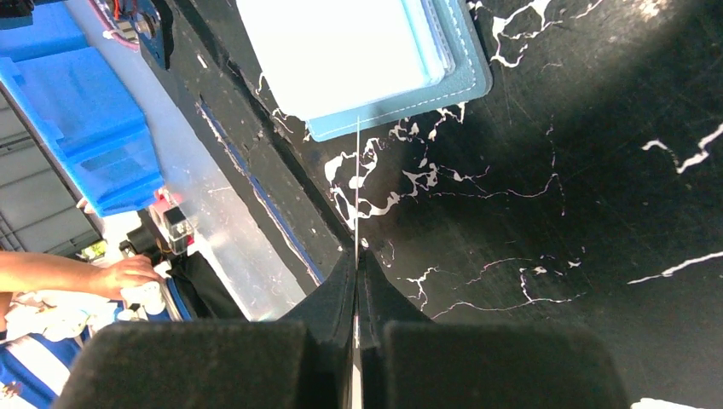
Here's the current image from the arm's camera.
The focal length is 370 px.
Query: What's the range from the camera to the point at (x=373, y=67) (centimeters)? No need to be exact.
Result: 12 centimeters.
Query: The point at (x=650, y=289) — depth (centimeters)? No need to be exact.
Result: 11 centimeters.
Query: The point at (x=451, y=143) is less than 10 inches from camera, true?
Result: Yes.
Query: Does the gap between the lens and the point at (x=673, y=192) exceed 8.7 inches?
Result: No.
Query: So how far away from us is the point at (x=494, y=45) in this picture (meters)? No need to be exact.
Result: 0.10 meters.
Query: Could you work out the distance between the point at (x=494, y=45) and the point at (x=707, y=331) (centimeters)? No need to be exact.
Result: 10 centimeters.
